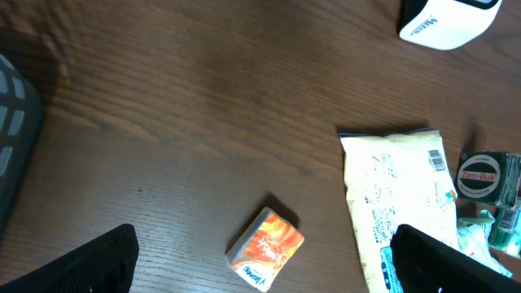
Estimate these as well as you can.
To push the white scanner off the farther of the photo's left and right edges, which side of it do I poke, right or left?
right
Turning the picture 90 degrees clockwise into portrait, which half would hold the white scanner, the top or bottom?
bottom
